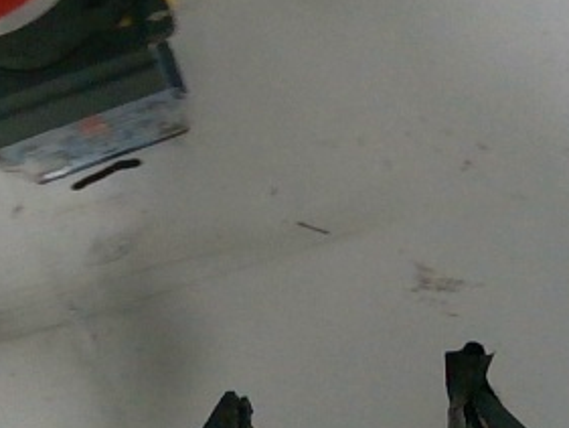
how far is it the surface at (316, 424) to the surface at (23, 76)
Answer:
About 8.2 cm.
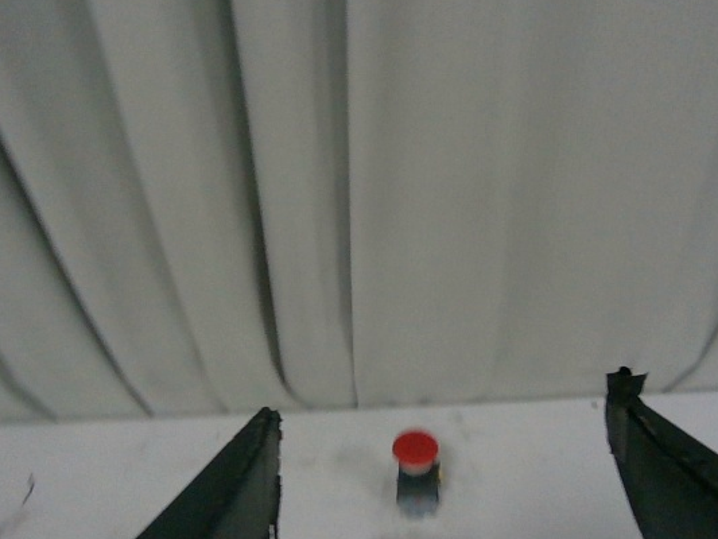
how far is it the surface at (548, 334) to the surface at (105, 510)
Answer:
About 44.9 cm.
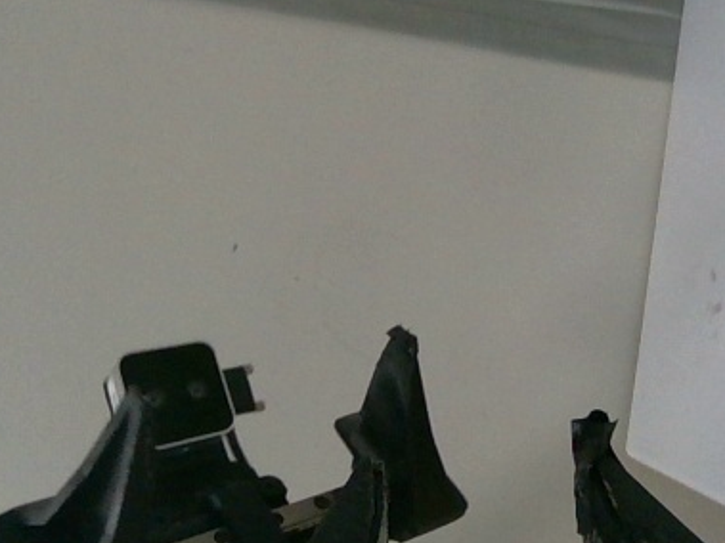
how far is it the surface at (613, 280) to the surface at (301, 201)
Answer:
About 31.8 cm.
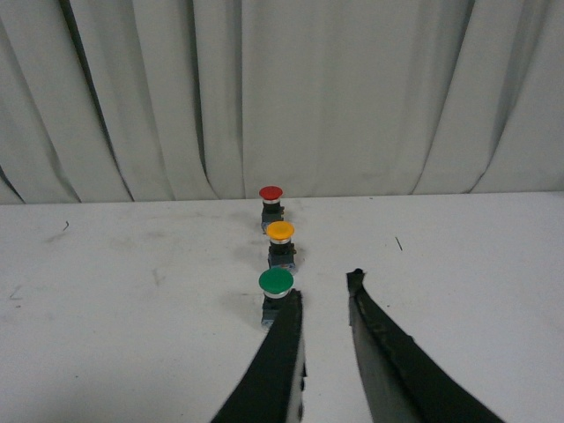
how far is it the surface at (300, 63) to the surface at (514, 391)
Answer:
About 50.2 cm.
